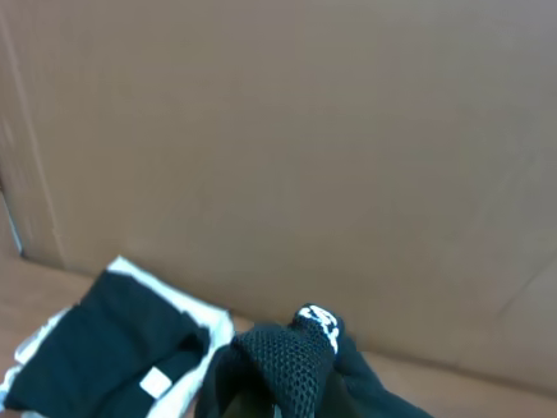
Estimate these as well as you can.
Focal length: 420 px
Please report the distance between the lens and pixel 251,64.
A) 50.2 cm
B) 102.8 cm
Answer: A
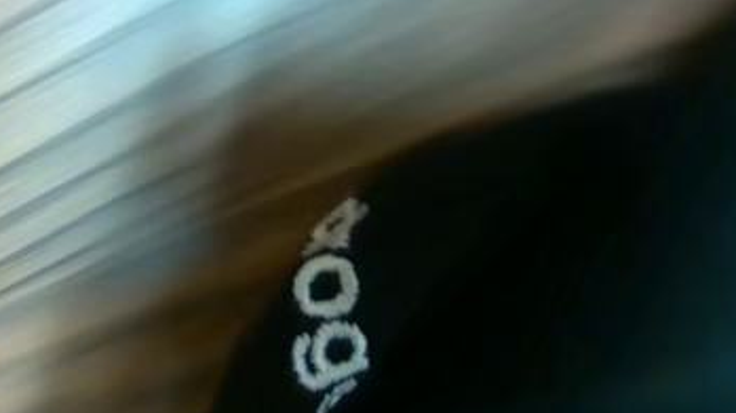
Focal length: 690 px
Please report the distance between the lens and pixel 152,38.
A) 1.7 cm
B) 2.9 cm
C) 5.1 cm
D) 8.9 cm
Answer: D
